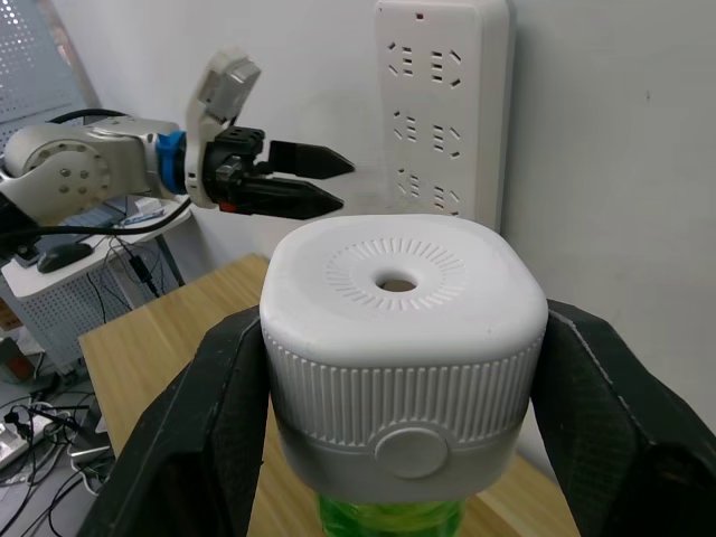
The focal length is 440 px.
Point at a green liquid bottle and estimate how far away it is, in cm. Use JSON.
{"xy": [385, 517], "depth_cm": 9.1}
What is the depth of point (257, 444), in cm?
7.8
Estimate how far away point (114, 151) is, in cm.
32.4
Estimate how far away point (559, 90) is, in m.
0.23
